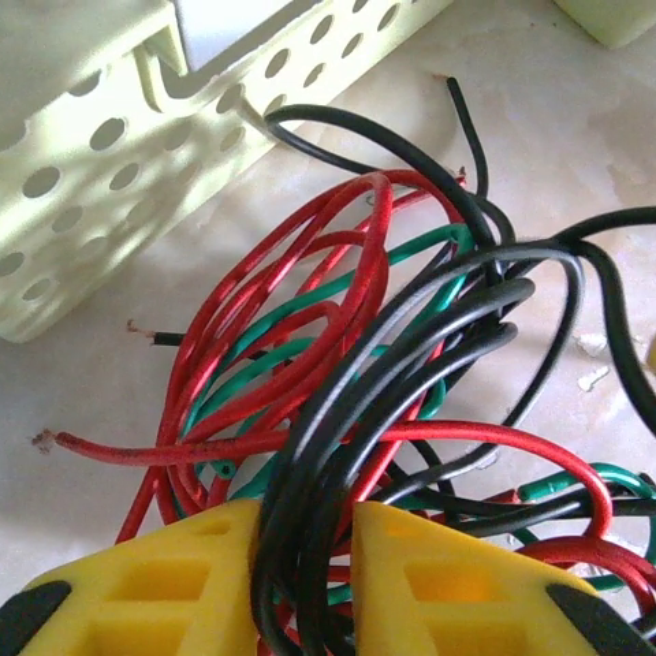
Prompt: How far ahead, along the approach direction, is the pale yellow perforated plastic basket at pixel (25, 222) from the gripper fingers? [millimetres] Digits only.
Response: 28

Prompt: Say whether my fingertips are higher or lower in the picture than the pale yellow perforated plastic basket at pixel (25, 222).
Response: lower

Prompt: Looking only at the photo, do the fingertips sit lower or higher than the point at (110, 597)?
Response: higher

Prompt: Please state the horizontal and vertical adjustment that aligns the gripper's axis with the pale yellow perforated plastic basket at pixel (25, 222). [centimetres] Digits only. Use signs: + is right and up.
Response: (-5.2, 4.7)

